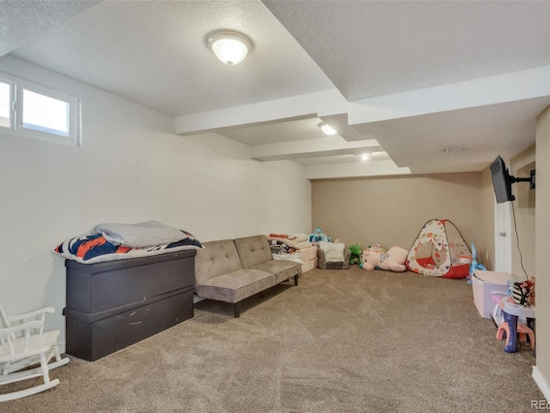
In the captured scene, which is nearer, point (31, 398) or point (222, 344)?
point (31, 398)

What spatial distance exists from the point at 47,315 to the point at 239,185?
9.83ft

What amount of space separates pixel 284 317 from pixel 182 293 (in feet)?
3.87

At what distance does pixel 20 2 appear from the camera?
1.48 metres

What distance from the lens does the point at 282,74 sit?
245cm

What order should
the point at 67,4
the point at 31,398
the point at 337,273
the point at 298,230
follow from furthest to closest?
the point at 298,230 > the point at 337,273 > the point at 31,398 > the point at 67,4

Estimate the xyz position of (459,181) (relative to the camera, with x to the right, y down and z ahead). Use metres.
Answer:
(3.87, -0.52, 5.91)

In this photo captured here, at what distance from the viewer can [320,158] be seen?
6171mm

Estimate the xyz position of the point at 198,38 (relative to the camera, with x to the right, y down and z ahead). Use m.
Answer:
(-0.51, -1.14, 1.96)

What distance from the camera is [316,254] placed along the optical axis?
6163mm

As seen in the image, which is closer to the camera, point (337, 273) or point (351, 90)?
point (351, 90)

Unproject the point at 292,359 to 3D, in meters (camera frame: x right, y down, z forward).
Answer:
(0.15, 1.25, 2.36)

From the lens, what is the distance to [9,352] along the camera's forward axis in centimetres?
201

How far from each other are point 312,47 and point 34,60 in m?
2.31

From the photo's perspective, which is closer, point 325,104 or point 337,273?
point 325,104

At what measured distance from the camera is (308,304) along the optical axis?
12.3 feet

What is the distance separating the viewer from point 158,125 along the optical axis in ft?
11.4

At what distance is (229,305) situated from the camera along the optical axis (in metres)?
3.78

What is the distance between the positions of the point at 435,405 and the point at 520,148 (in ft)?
9.24

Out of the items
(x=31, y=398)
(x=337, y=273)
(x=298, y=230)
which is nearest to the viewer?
(x=31, y=398)

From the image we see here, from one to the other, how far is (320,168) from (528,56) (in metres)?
5.40

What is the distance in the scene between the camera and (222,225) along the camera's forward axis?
445 cm

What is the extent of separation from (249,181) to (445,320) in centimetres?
351
